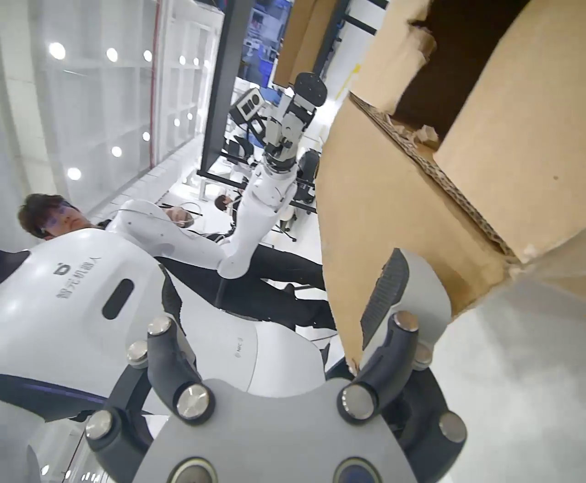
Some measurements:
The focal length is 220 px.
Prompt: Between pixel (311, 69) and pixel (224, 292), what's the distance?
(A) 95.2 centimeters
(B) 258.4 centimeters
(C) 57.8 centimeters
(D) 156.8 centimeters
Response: A

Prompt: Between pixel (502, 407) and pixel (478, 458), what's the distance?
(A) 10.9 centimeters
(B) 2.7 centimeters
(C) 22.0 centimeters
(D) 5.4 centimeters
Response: D

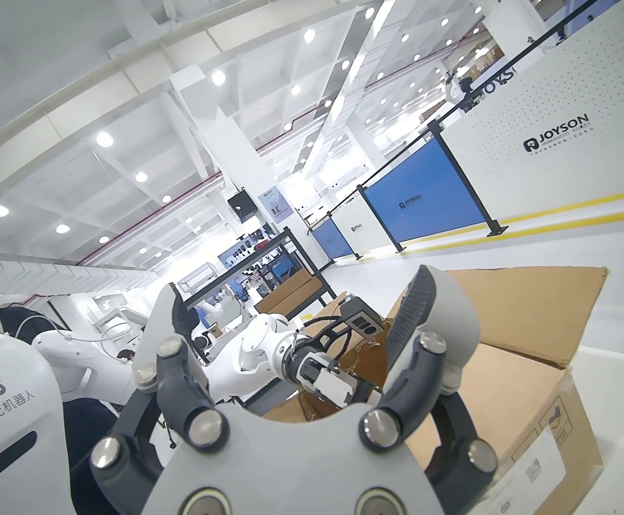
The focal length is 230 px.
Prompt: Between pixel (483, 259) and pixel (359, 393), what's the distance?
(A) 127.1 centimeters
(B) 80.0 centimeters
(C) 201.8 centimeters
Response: C

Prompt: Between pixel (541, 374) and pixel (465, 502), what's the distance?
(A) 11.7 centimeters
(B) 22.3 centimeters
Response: B

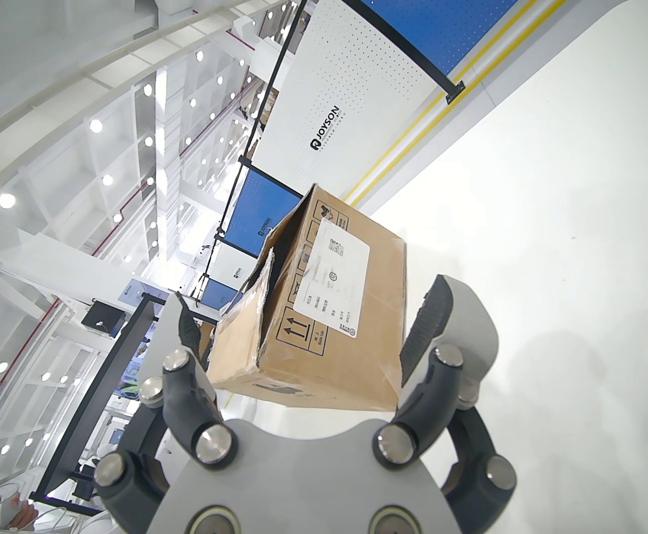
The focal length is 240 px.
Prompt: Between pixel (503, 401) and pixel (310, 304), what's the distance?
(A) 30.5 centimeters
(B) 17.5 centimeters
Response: B

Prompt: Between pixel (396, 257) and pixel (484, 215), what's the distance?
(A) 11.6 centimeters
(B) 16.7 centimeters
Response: A

